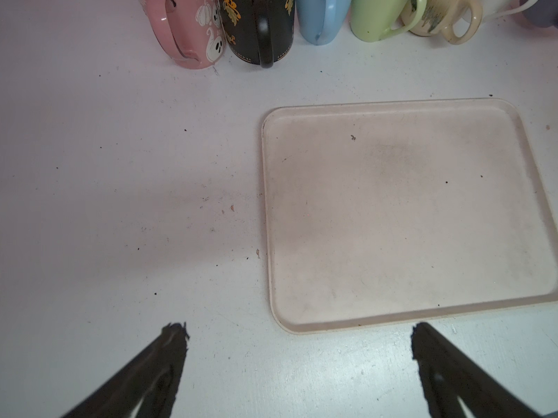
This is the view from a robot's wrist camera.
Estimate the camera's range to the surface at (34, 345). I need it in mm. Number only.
282
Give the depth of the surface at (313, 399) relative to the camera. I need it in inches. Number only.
10.2
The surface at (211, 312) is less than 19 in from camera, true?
Yes
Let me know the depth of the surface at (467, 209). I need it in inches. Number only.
11.6
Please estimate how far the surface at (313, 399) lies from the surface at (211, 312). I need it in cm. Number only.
14.5
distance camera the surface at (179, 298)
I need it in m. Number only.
0.287
